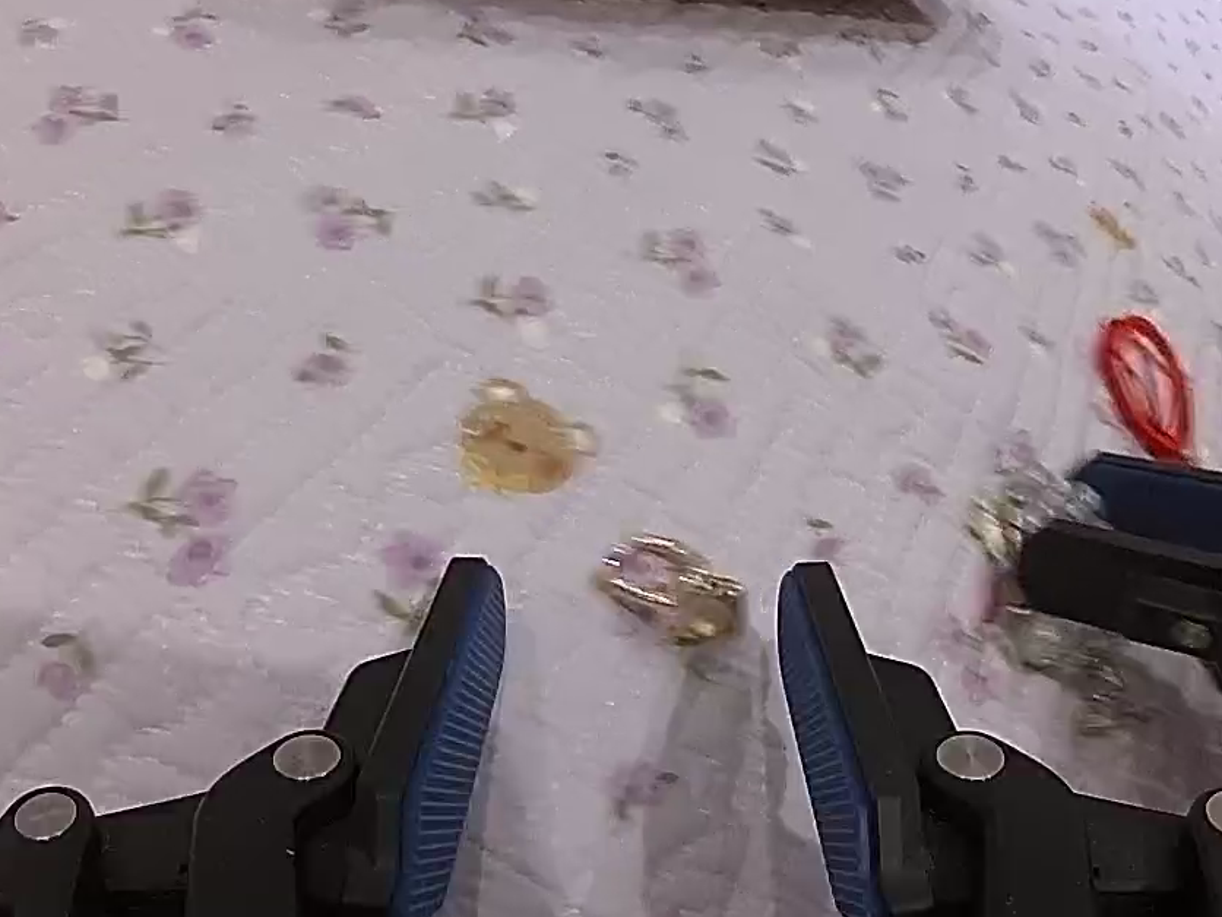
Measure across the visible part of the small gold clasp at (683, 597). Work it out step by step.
Actual size ≈ 2.4 cm
Edge pixels: (614, 548), (734, 634)
Apparent size = √((734 − 614)² + (634 − 548)²) = 148 px
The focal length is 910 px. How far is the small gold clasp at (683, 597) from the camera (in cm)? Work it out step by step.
Depth = focal length × actual size / apparent size = 910 × 2.4 / 148 = 14.8 cm
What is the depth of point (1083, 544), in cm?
14.9
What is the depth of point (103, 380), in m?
0.125
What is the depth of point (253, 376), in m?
0.137
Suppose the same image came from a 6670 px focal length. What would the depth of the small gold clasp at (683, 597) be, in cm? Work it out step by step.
Depth = focal length × actual size / apparent size = 6670 × 2.4 / 148 = 108.2 cm
